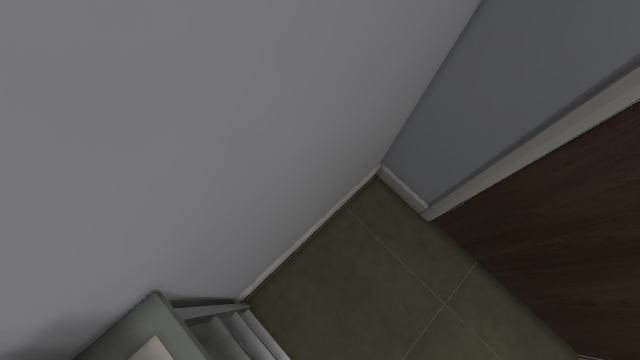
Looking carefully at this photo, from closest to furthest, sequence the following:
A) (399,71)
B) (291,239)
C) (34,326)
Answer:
(34,326) < (399,71) < (291,239)

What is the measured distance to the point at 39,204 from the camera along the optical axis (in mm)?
195

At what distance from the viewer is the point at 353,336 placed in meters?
1.206

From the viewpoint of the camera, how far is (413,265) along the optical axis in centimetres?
133.1

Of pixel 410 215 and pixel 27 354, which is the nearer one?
pixel 27 354

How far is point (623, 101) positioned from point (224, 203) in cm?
75.0

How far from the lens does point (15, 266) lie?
0.218 meters

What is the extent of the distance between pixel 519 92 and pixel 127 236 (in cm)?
83.2

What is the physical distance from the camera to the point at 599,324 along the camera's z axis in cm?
103.2

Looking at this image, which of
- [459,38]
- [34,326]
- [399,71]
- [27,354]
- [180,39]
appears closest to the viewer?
[180,39]

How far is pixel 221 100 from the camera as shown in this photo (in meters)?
0.253

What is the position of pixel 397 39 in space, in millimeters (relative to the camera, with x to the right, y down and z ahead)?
(117, -212, 449)

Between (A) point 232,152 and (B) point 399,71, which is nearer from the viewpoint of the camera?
(A) point 232,152

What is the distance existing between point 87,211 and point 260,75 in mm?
177

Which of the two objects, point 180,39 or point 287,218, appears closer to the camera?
point 180,39

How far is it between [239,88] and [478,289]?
1.423m

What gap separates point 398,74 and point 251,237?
0.458 metres

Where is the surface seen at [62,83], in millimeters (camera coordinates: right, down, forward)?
(-132, -49, 153)

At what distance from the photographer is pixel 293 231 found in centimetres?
100.8

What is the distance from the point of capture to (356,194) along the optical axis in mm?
1437

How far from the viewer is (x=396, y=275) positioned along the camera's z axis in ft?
4.294

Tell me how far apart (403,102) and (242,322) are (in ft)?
2.628

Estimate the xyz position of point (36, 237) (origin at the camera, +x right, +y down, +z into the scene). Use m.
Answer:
(-0.202, 0.041, 0.213)
